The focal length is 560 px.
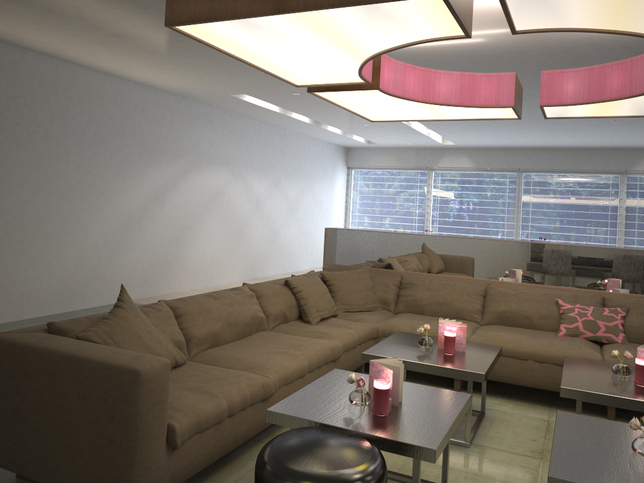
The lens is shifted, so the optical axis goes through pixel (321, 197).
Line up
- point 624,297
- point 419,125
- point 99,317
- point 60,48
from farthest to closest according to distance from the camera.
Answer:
point 419,125 > point 60,48 > point 624,297 > point 99,317

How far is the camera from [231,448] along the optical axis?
2.38m

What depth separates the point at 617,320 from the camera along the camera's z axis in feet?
12.2

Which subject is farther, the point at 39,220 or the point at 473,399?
the point at 39,220

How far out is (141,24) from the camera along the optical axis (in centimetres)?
420

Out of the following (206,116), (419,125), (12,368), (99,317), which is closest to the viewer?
(12,368)

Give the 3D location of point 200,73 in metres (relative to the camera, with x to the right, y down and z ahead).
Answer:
(-1.25, -1.28, 5.70)

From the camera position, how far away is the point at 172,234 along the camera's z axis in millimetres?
7029

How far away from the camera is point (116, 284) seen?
6.21 meters

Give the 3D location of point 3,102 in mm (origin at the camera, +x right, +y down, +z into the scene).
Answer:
(-2821, -846, 4924)

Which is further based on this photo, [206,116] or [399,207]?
[399,207]

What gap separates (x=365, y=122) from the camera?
8.35m

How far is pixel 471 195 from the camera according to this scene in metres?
11.0

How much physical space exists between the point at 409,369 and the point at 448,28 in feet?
5.74

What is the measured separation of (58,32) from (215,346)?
3045mm

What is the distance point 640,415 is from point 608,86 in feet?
6.73

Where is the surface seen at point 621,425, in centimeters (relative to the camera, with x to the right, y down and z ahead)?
(116, 88, 216)

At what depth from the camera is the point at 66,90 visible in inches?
217

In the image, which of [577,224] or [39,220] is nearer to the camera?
[39,220]

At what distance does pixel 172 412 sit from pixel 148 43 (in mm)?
3478

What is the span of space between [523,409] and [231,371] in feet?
6.43

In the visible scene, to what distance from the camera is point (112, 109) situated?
19.9 ft

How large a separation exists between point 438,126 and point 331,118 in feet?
5.41
